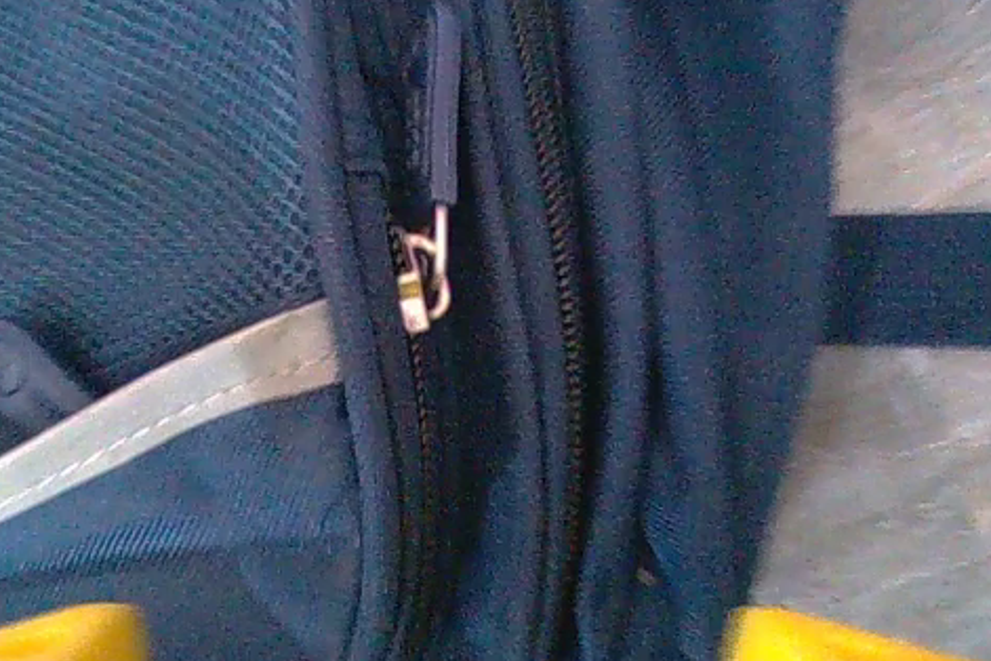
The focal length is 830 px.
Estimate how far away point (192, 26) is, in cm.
10.6
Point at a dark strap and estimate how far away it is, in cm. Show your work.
Pixel: (935, 278)
Endpoints: (962, 215), (962, 346)
Size in pixels = 346 − 215 = 131 px
Real size ≈ 2.3 cm
Depth = focal length × real size ÷ size in pixels = 830 × 2.3 ÷ 131 = 14.6 cm
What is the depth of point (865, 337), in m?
0.148
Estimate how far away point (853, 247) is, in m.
0.149
